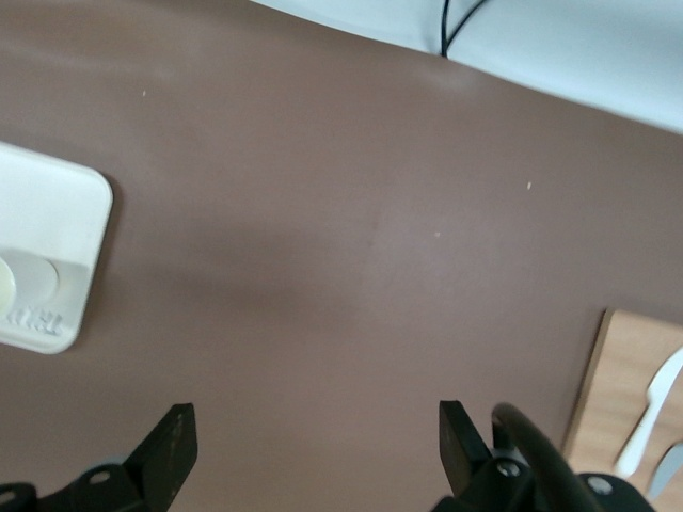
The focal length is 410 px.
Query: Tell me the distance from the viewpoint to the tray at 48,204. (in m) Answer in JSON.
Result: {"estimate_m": 0.477}
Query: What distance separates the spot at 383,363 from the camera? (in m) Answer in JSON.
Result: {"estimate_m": 0.498}
